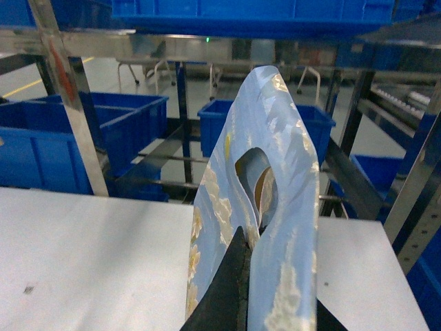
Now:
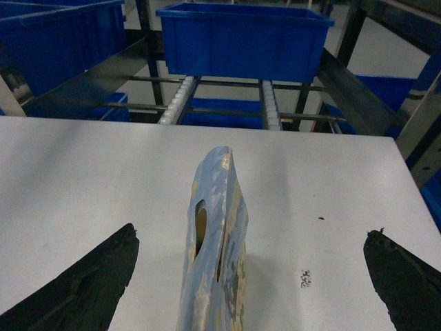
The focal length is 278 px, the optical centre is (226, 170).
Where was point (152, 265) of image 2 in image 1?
hidden
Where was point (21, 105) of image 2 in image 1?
[106, 185]
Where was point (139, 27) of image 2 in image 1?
[178, 116]
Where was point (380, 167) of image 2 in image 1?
[370, 246]
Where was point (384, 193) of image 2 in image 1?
[373, 266]
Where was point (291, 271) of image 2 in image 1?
hidden
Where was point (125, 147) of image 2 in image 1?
[182, 223]
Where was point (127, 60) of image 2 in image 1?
[170, 144]
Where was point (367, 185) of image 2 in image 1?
[360, 259]
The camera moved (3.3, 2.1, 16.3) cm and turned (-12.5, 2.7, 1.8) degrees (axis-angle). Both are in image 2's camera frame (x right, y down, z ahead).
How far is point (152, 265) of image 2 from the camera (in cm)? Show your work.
Same point in image 1: hidden, so can't triangulate
Depth by eye ~ 28.5 cm
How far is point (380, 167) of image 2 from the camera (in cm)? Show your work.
Same point in image 1: (370, 246)
Lens distortion: small
Corrected for the turn = (370, 246) rotated by (12.5, -2.7, -1.8) degrees = (351, 179)
Shift in x = 351 - 380 = -29 px
Pixels from centre = 351 - 226 = 125 px
Depth = (focal length * move right - pixels from centre * move ahead) / shift = (278 * 3.3 - 125 * 16.3) / (-29) = (917.4 - 2037.5) / (-29) = -1120.1 / (-29) = 38.6 cm
